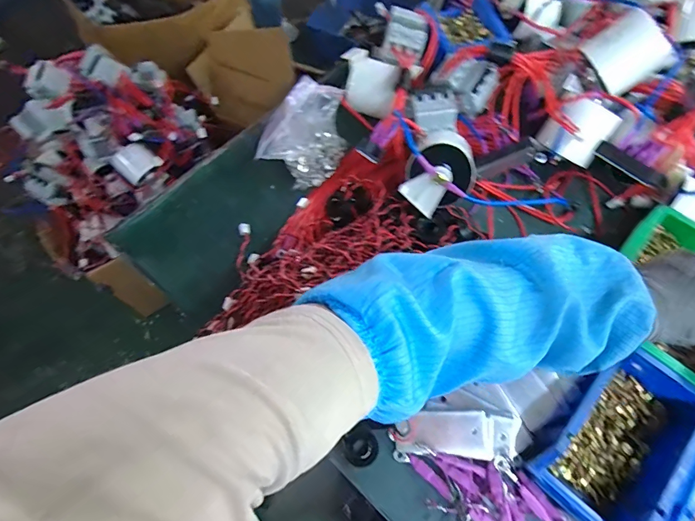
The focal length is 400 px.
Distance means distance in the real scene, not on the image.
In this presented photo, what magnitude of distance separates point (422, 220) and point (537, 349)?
242 mm

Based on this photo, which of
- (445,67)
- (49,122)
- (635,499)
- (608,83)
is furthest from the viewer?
(49,122)

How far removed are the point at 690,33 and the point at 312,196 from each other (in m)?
0.558

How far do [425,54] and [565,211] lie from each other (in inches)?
12.39

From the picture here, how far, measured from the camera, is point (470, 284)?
269 millimetres

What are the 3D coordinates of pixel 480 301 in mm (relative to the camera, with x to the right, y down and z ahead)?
(94, 29, 271)

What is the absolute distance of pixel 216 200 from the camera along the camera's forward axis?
0.563 metres

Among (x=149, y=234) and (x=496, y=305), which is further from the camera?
(x=149, y=234)

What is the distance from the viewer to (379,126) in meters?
0.499

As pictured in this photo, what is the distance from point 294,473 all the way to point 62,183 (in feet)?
3.539

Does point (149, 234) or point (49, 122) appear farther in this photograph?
point (49, 122)

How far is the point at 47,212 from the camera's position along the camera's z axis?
112.4 centimetres

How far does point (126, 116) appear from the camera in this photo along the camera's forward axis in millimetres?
1005

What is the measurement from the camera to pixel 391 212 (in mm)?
486

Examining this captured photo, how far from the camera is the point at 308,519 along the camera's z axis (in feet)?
1.463

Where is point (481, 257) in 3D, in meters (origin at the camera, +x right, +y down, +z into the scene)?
(0.111, -0.003, 0.320)

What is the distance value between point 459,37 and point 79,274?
1.012m

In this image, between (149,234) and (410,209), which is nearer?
(410,209)

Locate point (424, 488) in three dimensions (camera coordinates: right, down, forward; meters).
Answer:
(0.080, 0.232, 0.404)

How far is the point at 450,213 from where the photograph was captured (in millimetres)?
488

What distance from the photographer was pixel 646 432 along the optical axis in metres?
0.395

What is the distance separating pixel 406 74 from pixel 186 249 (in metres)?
0.380

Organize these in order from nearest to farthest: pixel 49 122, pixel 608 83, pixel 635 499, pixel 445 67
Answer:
pixel 635 499 → pixel 608 83 → pixel 445 67 → pixel 49 122
